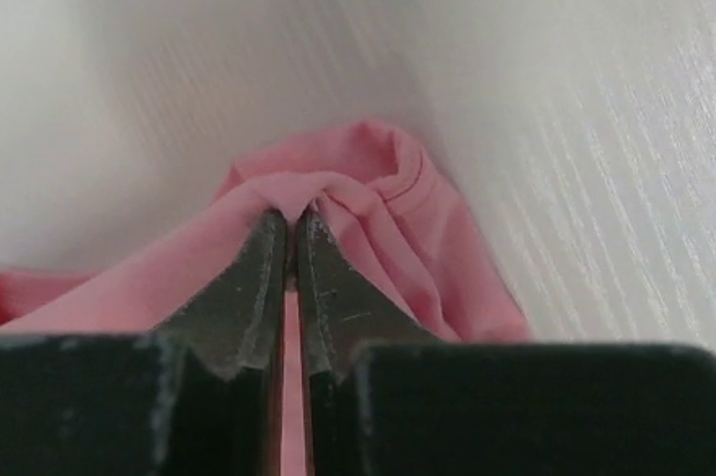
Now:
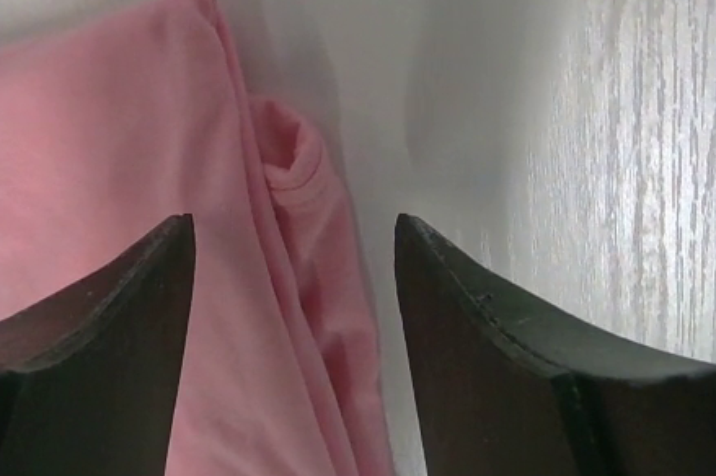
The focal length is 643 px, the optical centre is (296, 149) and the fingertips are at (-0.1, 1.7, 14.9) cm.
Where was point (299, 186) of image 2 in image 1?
[409, 188]
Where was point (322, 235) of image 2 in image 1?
[445, 236]
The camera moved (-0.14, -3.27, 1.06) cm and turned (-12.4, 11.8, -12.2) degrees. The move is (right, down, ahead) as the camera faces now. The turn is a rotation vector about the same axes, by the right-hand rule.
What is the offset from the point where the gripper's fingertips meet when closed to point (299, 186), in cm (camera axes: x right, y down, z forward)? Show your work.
In image 1: (409, 188)
Lens distortion: small
Without the rotation = (409, 188) rotated by (12.4, -11.8, 12.2) degrees = (280, 58)
Parallax in y = 58 − 186 = -128 px
Pixels from centre = 58 − 149 = -91 px
Depth = (focal length × move down − pixels from centre × move ahead) ÷ parallax = (643 × (-3.27) − (-91) × 1.06) ÷ (-128) = (-2102.61 − (-96.46)) ÷ (-128) = -2006.15 ÷ (-128) = 15.7 cm
Right of the camera = (x − centre x) × depth ÷ focal length = (299 − 296) × 15.7 ÷ 643 = 0.1 cm
Down from the camera = (y − centre y) × depth ÷ focal length = (186 − 149) × 15.7 ÷ 643 = 0.9 cm
Offset = (right, down, depth) − fingertips = (0.1, 0.9, 15.7) − (-0.1, 1.7, 14.9) = (0.2, -0.8, 0.8) cm
Between the fingers? maybe
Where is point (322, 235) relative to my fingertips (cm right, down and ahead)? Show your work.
In image 1: (445, 236)
Lens distortion: small
Without the rotation = (445, 236) rotated by (12.4, -11.8, 12.2) degrees = (303, 111)
Parallax in y = 111 − 235 = -124 px
Pixels from centre = 111 − 149 = -38 px
Depth = (focal length × move down − pixels from centre × move ahead) ÷ parallax = (643 × (-3.27) − (-38) × 1.06) ÷ (-124) = (-2102.61 − (-40.28)) ÷ (-124) = -2062.33 ÷ (-124) = 16.6 cm
Right of the camera = (x − centre x) × depth ÷ focal length = (322 − 296) × 16.6 ÷ 643 = 0.7 cm
Down from the camera = (y − centre y) × depth ÷ focal length = (235 − 149) × 16.6 ÷ 643 = 2.2 cm
Offset = (right, down, depth) − fingertips = (0.7, 2.2, 16.6) − (-0.1, 1.7, 14.9) = (0.8, 0.5, 1.7) cm
Between the fingers? maybe
